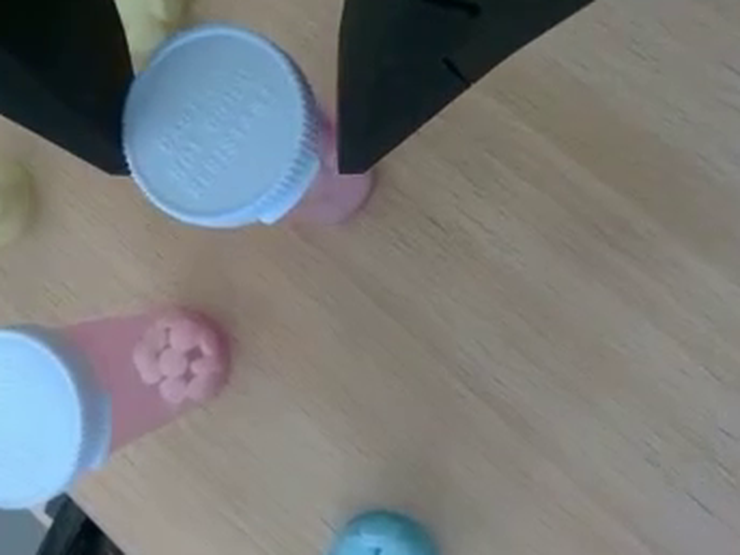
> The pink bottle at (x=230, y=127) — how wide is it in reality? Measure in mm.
Probably around 25 mm.
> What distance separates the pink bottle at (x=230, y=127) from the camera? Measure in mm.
Looks like 90 mm.
